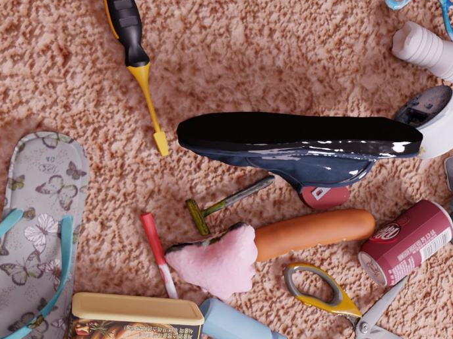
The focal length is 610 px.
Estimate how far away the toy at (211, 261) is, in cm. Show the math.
Edge pixels: (166, 261), (255, 230)
True size ≈ 10.2 cm
Apparent size = √((255 − 166)² + (261 − 230)²) = 94 px
Depth = focal length × true size ÷ apparent size = 610 × 10.2 ÷ 94 = 66.2 cm
